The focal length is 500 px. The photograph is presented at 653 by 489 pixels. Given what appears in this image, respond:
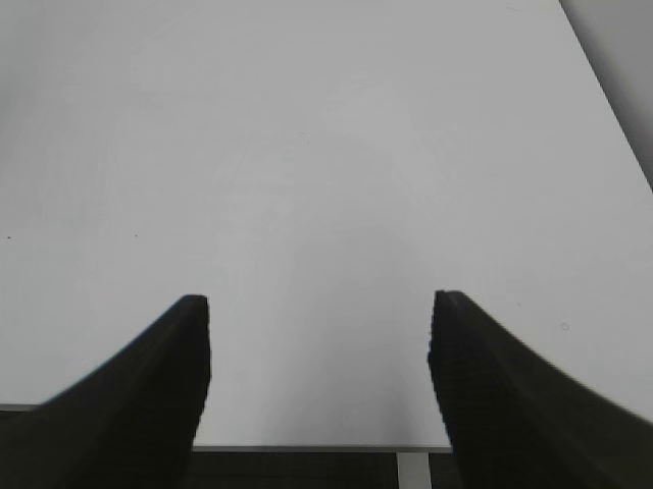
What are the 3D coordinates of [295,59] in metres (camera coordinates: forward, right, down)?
(0.549, -0.037, -0.182)

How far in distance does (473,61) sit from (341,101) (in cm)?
16.8

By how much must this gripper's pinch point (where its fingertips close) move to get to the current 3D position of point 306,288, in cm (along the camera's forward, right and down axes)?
(26.0, -1.6, 2.2)

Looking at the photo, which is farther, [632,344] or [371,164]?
[371,164]

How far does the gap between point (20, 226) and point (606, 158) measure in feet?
1.71

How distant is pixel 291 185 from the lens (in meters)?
0.44

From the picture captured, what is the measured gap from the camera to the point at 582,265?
0.41 metres

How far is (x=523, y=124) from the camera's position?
50.4 cm

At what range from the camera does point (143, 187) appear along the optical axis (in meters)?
0.43

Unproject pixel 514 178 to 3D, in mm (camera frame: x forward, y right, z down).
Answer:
(460, 170, -43)

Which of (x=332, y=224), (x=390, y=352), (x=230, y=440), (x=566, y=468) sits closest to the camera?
(x=566, y=468)

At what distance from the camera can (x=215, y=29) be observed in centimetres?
57.3

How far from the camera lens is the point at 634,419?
70 millimetres

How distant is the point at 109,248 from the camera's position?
0.40 meters

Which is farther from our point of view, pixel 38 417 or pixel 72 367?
pixel 72 367

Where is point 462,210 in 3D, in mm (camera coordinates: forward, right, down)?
(435, 116, -14)

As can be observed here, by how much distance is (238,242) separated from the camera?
1.321 ft

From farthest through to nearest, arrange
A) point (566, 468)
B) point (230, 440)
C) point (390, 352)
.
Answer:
point (390, 352)
point (230, 440)
point (566, 468)

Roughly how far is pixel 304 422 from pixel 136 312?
5.70 inches

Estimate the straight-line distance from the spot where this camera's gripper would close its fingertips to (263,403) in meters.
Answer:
0.23

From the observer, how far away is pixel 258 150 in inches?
18.29

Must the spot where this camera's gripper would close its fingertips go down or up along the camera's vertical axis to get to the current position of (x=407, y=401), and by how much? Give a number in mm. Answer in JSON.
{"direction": "down", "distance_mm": 92}

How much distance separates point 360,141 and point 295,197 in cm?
9.4

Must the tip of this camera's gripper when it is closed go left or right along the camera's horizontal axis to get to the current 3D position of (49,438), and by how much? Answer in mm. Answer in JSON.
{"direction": "left", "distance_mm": 35}

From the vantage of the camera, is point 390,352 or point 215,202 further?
point 215,202

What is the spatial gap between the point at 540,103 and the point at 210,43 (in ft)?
1.18

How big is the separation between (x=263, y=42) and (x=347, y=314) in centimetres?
34.5
